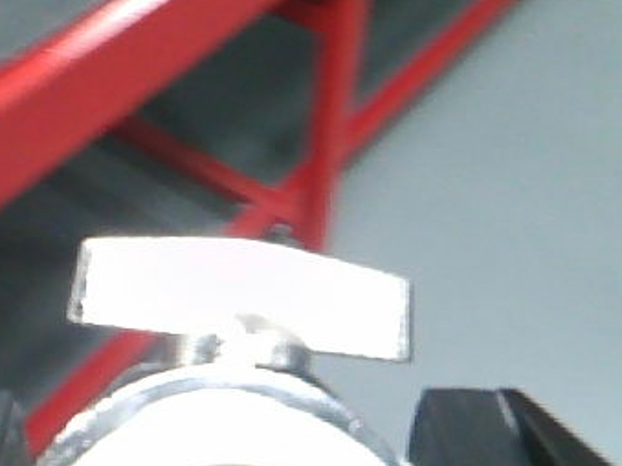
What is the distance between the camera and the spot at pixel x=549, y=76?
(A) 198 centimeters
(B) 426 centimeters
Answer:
A
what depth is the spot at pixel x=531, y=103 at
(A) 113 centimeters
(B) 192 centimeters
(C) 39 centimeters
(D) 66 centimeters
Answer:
B
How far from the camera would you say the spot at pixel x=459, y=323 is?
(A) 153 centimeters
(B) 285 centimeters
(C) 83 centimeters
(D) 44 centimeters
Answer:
A
